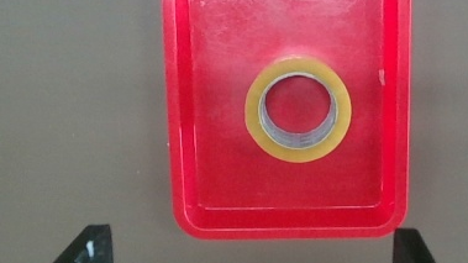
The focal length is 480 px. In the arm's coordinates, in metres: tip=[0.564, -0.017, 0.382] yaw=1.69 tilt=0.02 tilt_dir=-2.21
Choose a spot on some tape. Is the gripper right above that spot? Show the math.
Tape: at (295, 147)
Where the gripper would land: (283, 84)
Offset right in the picture ≈ 0.014 m
Offset up in the picture ≈ -0.062 m
Picture right, in the arm's axes = (cos(yaw), sin(yaw)) = (cos(1.69), sin(1.69)) = (-0.119, 0.993)
Picture up, in the arm's axes = (-sin(yaw), cos(yaw)) = (-0.993, -0.119)
Move = offset right · picture right + offset up · picture up = 0.014 · (-0.119, 0.993) + (-0.062) · (-0.993, -0.119) = (0.060, 0.021) m
New position = tip + move = (0.564, -0.017) + (0.060, 0.021) = (0.624, 0.004) m
Length of the move = √(0.060² + 0.021²) = 0.064 m
Lined up (within 0.02 m)? 0.064 ≥ 0.02, so no
